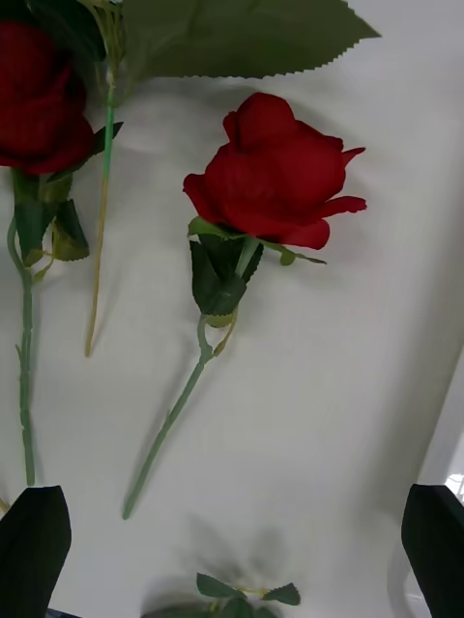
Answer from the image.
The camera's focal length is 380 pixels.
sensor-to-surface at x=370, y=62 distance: 8.1 in.
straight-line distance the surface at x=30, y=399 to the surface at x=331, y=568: 10.4 in.
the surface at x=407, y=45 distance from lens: 8.0 in.
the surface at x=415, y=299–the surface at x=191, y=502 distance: 8.6 in.
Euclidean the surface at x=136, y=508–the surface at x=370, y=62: 13.5 in.
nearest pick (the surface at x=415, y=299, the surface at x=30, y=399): The surface at x=415, y=299.
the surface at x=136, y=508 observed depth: 11.8 in.
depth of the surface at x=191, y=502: 11.5 in.
